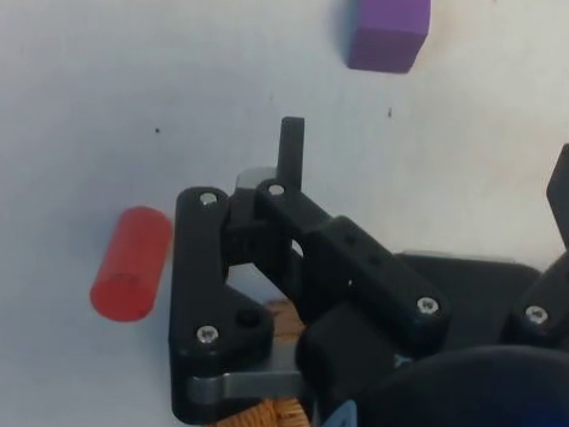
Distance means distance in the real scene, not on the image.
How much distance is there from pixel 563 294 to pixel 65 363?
377 mm

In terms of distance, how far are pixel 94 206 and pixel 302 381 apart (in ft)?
0.880

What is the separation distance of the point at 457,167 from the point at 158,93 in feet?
0.491

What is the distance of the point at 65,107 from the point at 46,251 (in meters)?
0.090

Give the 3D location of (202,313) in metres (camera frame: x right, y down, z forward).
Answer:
(-0.016, 0.020, 0.146)

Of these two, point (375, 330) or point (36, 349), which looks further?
point (36, 349)

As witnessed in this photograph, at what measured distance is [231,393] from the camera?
144 millimetres

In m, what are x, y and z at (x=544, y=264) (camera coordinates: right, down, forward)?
(0.143, 0.028, 0.396)

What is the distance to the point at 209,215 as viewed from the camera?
177mm

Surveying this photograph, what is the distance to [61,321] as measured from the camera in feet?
1.424

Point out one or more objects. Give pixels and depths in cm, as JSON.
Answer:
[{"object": "block", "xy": [391, 7], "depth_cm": 29.5}]

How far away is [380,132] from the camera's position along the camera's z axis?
0.354m

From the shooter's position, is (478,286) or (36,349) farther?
(36,349)

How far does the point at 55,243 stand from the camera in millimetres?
402

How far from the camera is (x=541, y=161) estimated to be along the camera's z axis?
1.179 ft

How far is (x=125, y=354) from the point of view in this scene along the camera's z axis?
447 mm

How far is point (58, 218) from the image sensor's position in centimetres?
39.3

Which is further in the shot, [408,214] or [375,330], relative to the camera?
[408,214]
